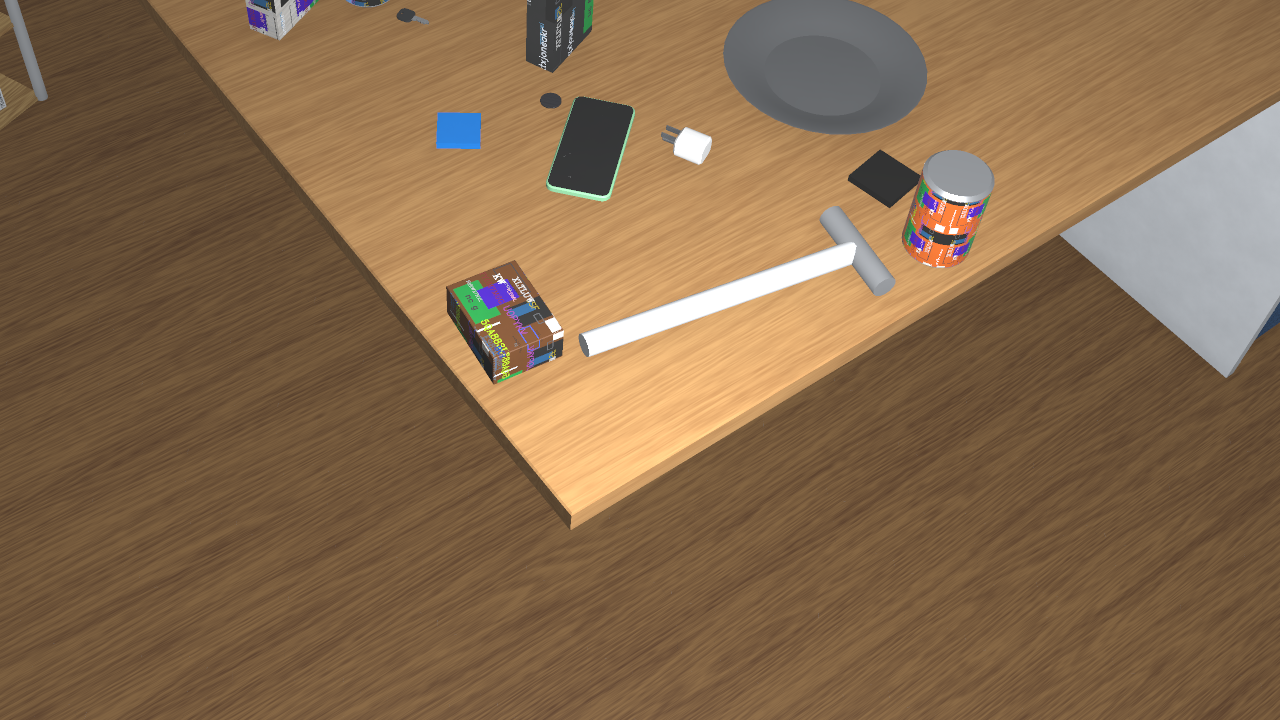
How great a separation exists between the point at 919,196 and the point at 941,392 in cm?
115.4

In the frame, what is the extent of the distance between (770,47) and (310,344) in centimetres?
115.5

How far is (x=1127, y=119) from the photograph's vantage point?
176.4 centimetres

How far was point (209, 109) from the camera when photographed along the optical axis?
9.639 ft

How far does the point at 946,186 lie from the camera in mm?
1519

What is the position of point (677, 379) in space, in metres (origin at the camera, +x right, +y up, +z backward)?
(0.037, -0.019, -1.484)

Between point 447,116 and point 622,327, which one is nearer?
point 622,327

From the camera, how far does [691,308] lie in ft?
4.954

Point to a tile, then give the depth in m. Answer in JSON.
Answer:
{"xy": [884, 178], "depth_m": 1.663}

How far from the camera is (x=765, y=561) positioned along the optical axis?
2419mm

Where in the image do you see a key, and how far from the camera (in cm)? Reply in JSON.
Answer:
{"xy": [410, 16], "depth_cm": 177.3}

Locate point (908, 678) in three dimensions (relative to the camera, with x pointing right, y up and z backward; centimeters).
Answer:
(41.4, -49.1, -231.3)

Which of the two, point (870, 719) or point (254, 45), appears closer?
point (254, 45)

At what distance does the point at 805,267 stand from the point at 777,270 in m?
0.031

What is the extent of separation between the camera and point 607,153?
65.12 inches

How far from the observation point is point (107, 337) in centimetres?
258.8

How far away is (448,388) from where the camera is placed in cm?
257.8

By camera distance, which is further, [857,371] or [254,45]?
[857,371]

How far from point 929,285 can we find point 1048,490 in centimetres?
107.8
